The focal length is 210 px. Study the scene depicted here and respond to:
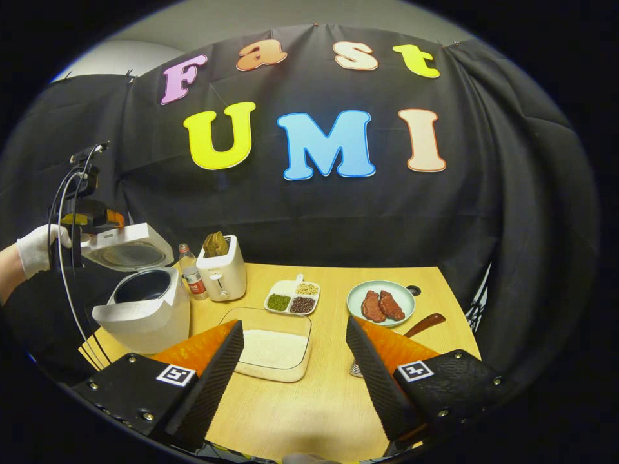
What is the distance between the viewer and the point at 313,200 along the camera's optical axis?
0.784 m

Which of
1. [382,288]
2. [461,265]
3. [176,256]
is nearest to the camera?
[382,288]

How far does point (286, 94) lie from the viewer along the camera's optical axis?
0.626 meters

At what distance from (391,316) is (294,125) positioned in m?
0.769

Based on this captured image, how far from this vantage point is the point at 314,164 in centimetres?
73.2

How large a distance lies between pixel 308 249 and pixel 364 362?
2.508 ft

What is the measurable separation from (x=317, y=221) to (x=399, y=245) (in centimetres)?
35.8

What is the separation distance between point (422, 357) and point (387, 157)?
2.494 feet

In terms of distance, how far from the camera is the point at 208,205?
31.90 inches

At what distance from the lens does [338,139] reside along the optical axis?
68.9cm

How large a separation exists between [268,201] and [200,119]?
504mm

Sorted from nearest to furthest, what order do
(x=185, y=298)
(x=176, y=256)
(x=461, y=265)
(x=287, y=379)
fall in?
(x=287, y=379) → (x=185, y=298) → (x=461, y=265) → (x=176, y=256)

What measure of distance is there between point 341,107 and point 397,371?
83.0 centimetres

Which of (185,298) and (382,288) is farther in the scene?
(382,288)

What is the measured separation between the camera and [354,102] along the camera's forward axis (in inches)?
24.58

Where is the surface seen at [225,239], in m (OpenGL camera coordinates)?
(-0.298, -0.029, -0.703)

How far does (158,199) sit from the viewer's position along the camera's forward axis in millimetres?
802

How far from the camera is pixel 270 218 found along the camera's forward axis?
0.823 metres

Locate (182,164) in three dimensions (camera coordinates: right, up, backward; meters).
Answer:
(-0.547, 0.340, -0.738)

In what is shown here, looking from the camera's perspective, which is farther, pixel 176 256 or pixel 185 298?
pixel 176 256

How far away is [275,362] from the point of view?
379 mm

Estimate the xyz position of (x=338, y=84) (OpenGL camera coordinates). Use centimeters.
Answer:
(12.6, 64.1, -60.1)
